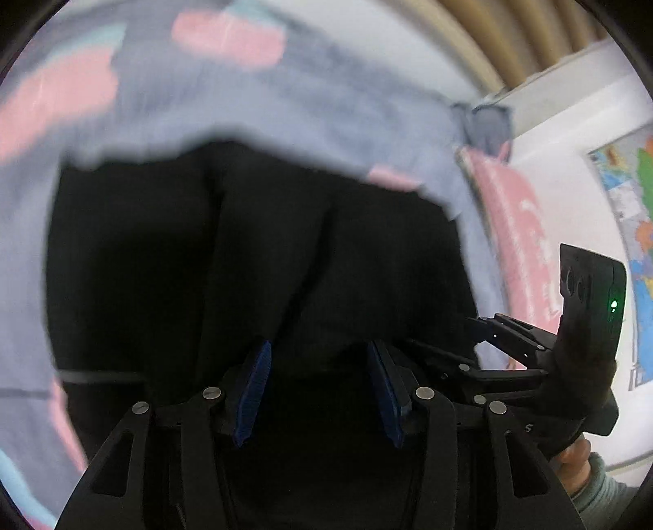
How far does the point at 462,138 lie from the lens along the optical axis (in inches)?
22.68

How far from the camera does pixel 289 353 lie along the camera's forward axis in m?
0.132

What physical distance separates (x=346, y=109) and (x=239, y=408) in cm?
41.1

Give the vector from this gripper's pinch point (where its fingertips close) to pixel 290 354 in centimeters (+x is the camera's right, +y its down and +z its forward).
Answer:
(-1.8, 0.8, 0.1)

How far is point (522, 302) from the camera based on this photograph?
437mm

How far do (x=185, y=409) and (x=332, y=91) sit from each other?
0.439 metres

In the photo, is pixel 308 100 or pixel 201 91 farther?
pixel 308 100

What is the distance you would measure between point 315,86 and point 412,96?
12.10 inches

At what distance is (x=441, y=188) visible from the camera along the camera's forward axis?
0.416 m

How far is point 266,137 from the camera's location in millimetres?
231

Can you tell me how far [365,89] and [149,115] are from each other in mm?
388

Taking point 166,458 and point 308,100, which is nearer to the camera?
point 166,458

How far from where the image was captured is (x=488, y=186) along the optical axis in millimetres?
499

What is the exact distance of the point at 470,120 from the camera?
22.93 inches

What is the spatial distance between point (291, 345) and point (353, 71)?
0.511m

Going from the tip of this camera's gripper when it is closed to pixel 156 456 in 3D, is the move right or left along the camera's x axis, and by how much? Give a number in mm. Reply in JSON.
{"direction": "left", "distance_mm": 50}

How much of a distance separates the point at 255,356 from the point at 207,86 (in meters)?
0.299

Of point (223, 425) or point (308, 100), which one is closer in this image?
point (223, 425)

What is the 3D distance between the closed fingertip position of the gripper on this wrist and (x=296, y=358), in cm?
1.8

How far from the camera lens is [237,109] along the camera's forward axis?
0.731ft

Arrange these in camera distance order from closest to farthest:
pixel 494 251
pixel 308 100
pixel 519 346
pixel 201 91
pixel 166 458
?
1. pixel 166 458
2. pixel 519 346
3. pixel 201 91
4. pixel 308 100
5. pixel 494 251

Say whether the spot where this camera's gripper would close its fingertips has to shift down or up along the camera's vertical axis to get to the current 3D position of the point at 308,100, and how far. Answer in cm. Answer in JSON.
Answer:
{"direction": "up", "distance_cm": 28.8}

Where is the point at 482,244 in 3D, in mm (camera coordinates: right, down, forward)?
(332, -68, 446)

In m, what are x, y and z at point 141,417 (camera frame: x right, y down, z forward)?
(-0.060, 0.047, 0.056)

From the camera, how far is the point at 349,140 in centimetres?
30.9

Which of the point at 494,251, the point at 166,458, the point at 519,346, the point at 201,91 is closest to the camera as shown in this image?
the point at 166,458

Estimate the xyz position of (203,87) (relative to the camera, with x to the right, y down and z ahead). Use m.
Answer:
(-0.140, -0.221, 0.205)
